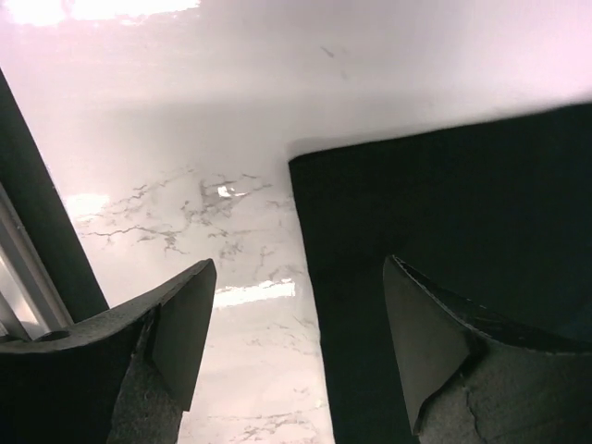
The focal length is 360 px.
Query: What's the distance to pixel column 150, row 254 from the camera position, in centimeters? No need to be exact. Reply in plain English.
Result: About 18 cm.
Query: From the camera, how far is pixel column 94, row 151, in centimeters? No need to be exact. Reply in plain English.
Result: The depth is 15 cm.
Query: Is pixel column 429, row 34 set back farther from the camera than pixel column 155, row 321? (Y/N)
Result: Y.
Query: Is the separation between pixel column 143, row 406 and the camera under 10 cm? (Y/N)
Result: Y.
Query: How much distance separates the camera from pixel column 569, row 295, in centimeters? No need to be exact. Reply in plain English.
Result: Its depth is about 23 cm.
Query: What distance is pixel column 337, row 384 from the camera at, in centimeters? No need to be exact. Reply in plain English.
Result: The depth is 25 cm.
